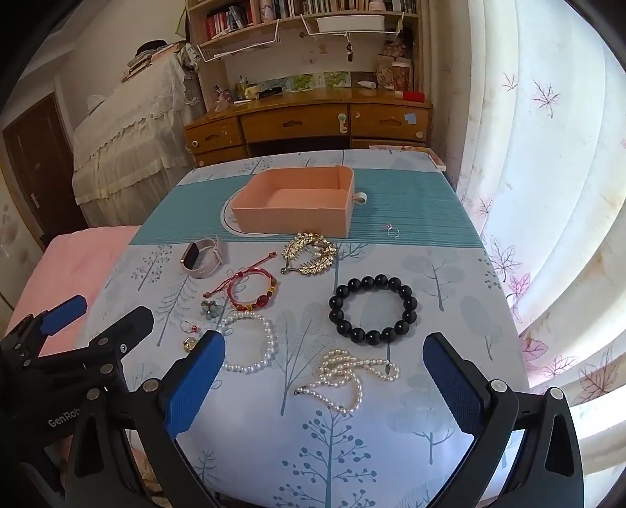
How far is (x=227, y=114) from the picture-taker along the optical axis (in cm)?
87.5

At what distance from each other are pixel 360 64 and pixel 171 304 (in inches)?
58.16

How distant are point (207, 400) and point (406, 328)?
20.6 cm

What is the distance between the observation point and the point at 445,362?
83 millimetres

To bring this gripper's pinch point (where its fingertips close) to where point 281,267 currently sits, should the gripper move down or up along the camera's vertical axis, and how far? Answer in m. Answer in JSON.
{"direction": "up", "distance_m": 0.038}

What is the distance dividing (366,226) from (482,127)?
0.432 metres

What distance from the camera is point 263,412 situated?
18.2cm

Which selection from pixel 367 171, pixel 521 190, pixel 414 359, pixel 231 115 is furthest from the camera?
pixel 231 115

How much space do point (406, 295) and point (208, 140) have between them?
1.178 metres

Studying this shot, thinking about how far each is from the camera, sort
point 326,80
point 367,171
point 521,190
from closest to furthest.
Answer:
point 521,190, point 367,171, point 326,80

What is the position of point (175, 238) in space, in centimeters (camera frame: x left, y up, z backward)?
(26.3, 5.4, -36.9)

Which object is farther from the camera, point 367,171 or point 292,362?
point 367,171

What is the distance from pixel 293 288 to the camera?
271 mm

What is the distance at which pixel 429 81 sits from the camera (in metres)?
0.727

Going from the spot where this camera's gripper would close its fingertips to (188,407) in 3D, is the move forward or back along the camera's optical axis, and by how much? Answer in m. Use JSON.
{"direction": "back", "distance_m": 0.063}

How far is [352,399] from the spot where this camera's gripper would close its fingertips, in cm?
9.8

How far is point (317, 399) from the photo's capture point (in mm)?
188

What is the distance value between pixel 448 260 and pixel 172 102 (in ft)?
4.783

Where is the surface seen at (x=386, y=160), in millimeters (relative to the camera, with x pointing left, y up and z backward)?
(-140, 237, -474)

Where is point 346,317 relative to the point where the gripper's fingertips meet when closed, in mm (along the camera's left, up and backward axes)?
(-23, -13, -111)

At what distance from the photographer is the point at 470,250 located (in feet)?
0.921

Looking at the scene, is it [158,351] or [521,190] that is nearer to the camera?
[158,351]

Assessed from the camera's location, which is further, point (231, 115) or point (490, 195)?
point (231, 115)

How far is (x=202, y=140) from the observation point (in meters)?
0.967

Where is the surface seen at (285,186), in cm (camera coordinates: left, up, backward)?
(6.6, 14.9, -41.1)

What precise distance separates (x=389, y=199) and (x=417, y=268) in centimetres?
14.9

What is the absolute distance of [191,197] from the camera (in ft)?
1.519
